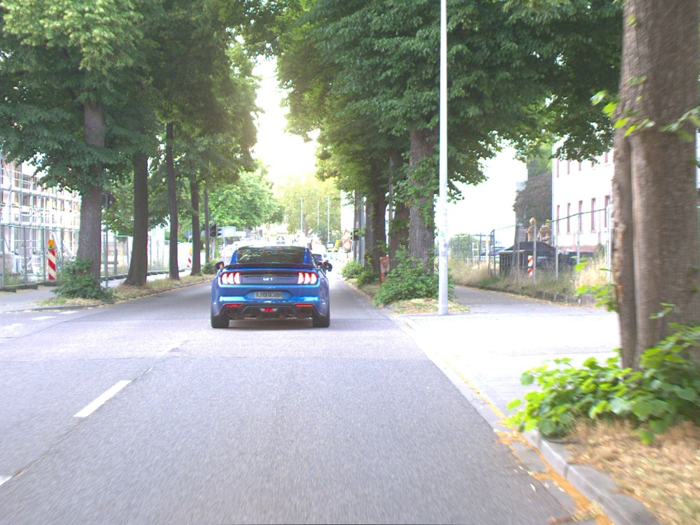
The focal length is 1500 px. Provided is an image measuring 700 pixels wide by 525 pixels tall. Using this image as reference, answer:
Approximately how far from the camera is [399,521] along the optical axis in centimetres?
798

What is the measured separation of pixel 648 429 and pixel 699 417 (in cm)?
33

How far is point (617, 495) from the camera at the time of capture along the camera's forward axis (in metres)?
8.13

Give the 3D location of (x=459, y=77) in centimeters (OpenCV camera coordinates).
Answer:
(216, -362, 2947)

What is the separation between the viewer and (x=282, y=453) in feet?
33.4

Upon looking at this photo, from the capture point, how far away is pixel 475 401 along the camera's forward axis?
532 inches

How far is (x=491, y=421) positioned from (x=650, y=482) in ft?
12.0

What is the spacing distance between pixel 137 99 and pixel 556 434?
33.2 metres

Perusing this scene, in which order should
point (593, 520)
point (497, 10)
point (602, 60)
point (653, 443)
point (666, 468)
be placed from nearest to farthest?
point (593, 520)
point (666, 468)
point (653, 443)
point (497, 10)
point (602, 60)

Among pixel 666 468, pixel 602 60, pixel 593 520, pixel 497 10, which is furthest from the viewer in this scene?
pixel 602 60

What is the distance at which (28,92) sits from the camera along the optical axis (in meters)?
39.3

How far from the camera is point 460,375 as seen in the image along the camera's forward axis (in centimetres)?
1609

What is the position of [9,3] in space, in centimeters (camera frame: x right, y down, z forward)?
(-838, -633, 3684)

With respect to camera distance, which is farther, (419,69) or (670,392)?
(419,69)

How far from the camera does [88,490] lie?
874 cm

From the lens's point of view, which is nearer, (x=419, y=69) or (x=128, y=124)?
(x=419, y=69)

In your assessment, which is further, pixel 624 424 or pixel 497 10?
pixel 497 10

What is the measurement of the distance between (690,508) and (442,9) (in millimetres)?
25351

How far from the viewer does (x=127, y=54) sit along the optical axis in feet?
121

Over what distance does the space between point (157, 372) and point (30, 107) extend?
76.7ft

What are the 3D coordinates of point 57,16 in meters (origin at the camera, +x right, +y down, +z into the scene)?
(-6.24, -5.21, 31.94)

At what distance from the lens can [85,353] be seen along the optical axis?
18.8 metres

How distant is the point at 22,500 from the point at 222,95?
147ft
